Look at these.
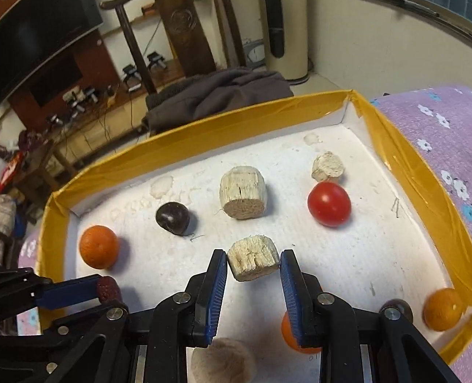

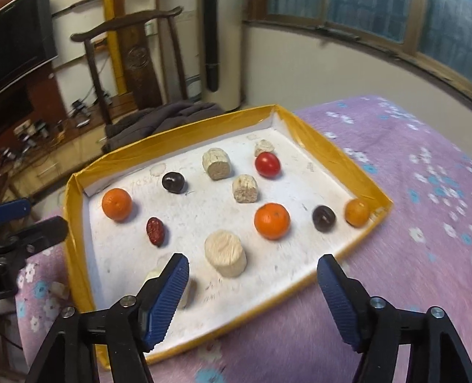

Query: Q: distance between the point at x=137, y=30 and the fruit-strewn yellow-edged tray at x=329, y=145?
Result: 825 millimetres
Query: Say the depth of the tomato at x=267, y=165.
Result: 261 millimetres
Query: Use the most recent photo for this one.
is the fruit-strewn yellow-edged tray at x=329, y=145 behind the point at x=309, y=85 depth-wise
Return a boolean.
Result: False
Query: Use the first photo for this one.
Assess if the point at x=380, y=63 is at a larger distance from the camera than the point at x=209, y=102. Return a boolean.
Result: True
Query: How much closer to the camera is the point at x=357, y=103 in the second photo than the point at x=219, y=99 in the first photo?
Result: 161 millimetres
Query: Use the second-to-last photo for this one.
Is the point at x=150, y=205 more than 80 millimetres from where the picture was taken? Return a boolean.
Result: True
